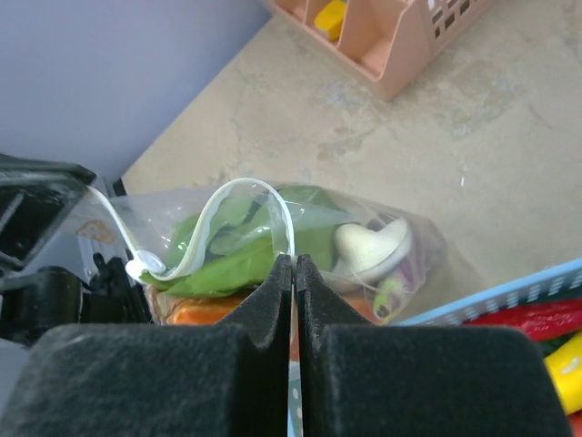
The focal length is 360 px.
Prompt: depth from camera for the point at (33, 309)
Use mm.
Response: 389 millimeters

Prompt: From the camera, how far is the point at (117, 89)? Use mm.
Response: 572 millimeters

Prompt: Quick one: depth of the point at (157, 110)? Use mm.
Response: 628 millimeters

Prompt: Report the depth value at the point at (333, 118). Use mm.
Response: 452 millimeters

Prompt: Could you tell me how far apart the point at (33, 309) and the point at (117, 89) really are? Use mm.
Response: 360 millimeters

Prompt: How far from the camera would you say the point at (405, 121) is? Use mm.
Response: 402 millimeters

Prompt: Estimate how far the point at (457, 387) lies from the point at (333, 118) in the physical scene. Use mm.
Response: 446 millimeters

